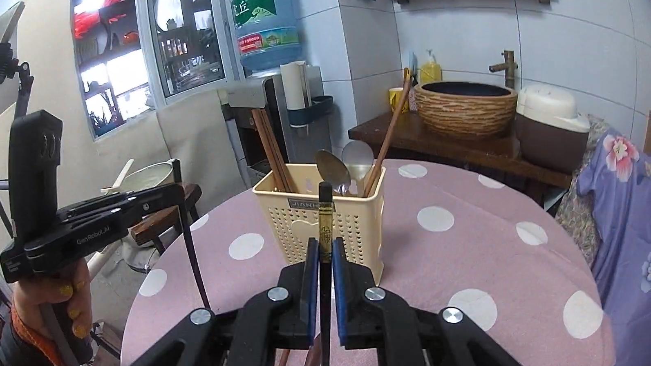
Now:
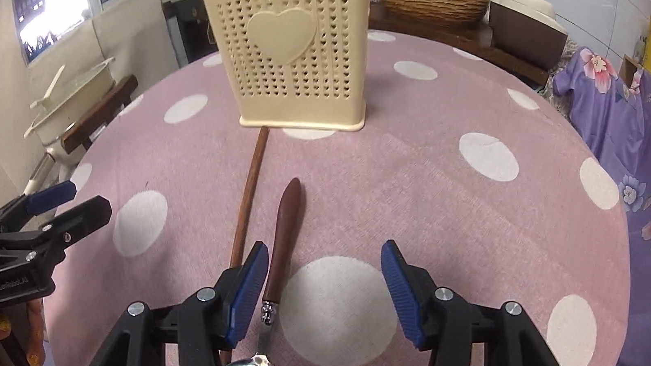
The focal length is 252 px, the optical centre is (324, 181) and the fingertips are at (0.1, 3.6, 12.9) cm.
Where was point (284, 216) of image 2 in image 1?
[311, 356]
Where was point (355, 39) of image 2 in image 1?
[367, 244]
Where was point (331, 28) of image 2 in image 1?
[348, 237]
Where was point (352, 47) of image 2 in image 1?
[365, 249]
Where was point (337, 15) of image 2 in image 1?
[352, 230]
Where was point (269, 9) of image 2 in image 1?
[305, 219]
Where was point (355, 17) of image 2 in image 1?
[365, 232]
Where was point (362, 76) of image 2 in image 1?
[374, 263]
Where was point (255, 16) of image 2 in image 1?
[295, 221]
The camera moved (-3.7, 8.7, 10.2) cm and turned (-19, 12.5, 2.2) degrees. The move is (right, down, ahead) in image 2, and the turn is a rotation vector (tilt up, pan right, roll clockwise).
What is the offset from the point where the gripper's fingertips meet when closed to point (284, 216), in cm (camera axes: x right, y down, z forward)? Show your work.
In image 1: (311, 356)
Lens distortion: too large to triangulate
Depth by eye: about 17.1 cm
Right of the camera = (x - centre x) * depth / focal length = (284 - 324) * 17.1 / 252 = -2.7 cm
Down from the camera = (y - centre y) * depth / focal length = (216 - 181) * 17.1 / 252 = 2.4 cm
Offset = (right, down, depth) - fingertips = (-2.7, 2.4, 17.1) - (0.1, 3.6, 12.9) = (-2.8, -1.2, 4.2) cm
Between the fingers? no
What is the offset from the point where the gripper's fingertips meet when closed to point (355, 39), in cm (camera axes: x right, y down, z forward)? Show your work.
In image 1: (367, 244)
Lens distortion: too large to triangulate
Depth by eye: about 17.0 cm
Right of the camera: about 2.4 cm
Down from the camera: about -10.9 cm
Offset = (right, down, depth) - fingertips = (2.4, -10.9, 17.0) - (0.1, 3.6, 12.9) = (2.3, -14.5, 4.1) cm
Between the fingers? no
